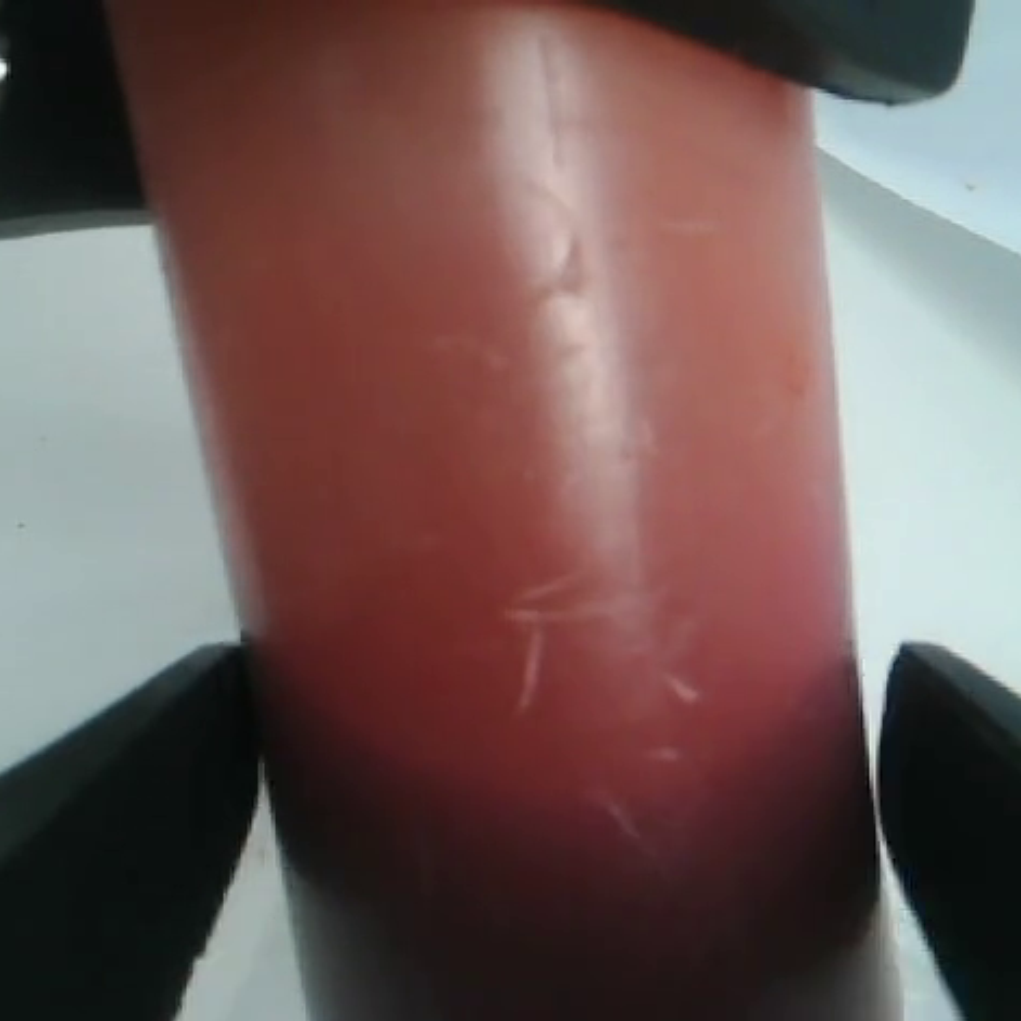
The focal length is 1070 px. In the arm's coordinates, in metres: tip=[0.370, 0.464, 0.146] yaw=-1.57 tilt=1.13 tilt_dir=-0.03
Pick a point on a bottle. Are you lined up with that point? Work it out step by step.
Bottle: pixel (534, 499)
Going straight down, the gripper lands at: (564, 778)
Gap right in the image ≈ -0.007 m
Gap up in the image ≈ 0.000 m
Image right, in the arm's axes = (cos(yaw), sin(yaw)) = (cos(-1.57), sin(-1.57)) = (0.001, -1.000)
Image up, in the arm's axes = (-sin(yaw), cos(yaw)) = (1.000, 0.001)
Move = gap right × image right + gap up × image up = -0.007 × (0.001, -1.000) + 0.000 × (1.000, 0.001) = (0.000, 0.007) m
New position = tip + move = (0.370, 0.464) + (0.000, 0.007) = (0.370, 0.471) m
Length of the move = √(0.000² + 0.007²) = 0.007 m
Lined up (within 0.02 m)? 0.007 < 0.02, so yes
